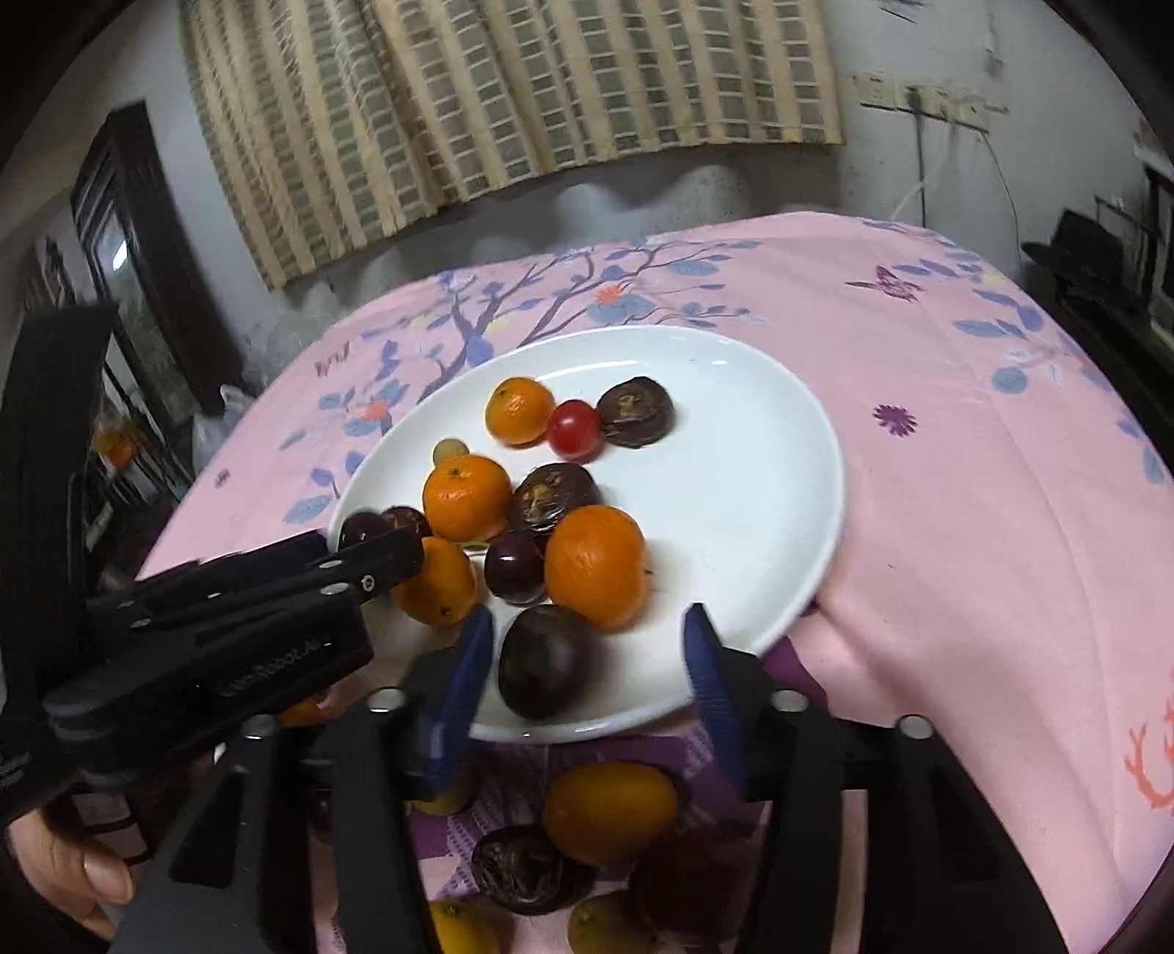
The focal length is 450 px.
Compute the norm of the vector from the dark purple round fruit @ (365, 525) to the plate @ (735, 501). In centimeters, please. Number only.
16.7
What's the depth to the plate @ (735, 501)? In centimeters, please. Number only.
19.9
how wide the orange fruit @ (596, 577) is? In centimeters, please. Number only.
3.5
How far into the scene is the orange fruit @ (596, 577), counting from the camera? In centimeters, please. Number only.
15.2
